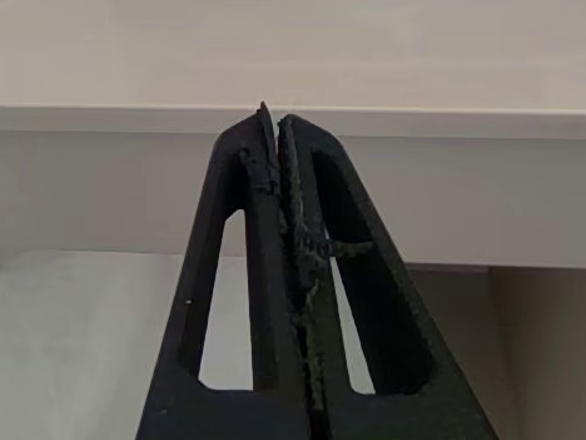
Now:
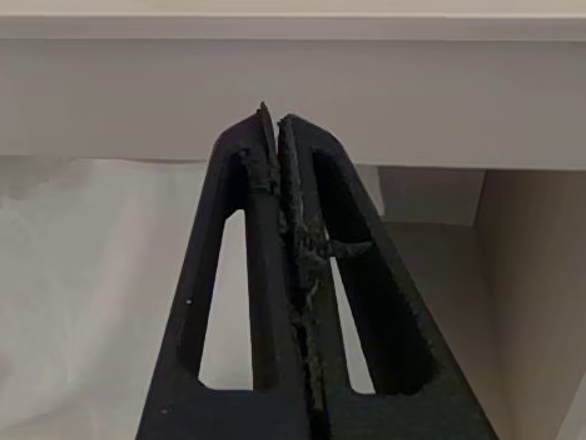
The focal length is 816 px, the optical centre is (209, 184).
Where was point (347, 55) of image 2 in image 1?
[368, 150]
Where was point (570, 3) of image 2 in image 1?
out of view
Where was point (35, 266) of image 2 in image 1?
[18, 338]
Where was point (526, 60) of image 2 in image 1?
[575, 156]
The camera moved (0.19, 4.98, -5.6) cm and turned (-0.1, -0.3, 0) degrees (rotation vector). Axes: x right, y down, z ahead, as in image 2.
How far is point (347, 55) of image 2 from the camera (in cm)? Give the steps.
Match in image 1: (368, 150)
Lens distortion: small
Without the rotation = (368, 150) rotated by (0.1, 0.3, 0) degrees = (372, 149)
Disparity in y = 149 - 55 = 94 px
Pixels from centre = 149 - 184 = -35 px
Depth = (focal length × move down - pixels from centre × move ahead) / disparity = (816 × 4.98 - (-35) × (-5.6)) / 94 = (4063.68 - 196) / 94 = 3867.68 / 94 = 41.1 cm
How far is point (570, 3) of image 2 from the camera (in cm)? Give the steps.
Match in image 1: out of view, so can't triangulate
Depth by eye ≈ 39.5 cm
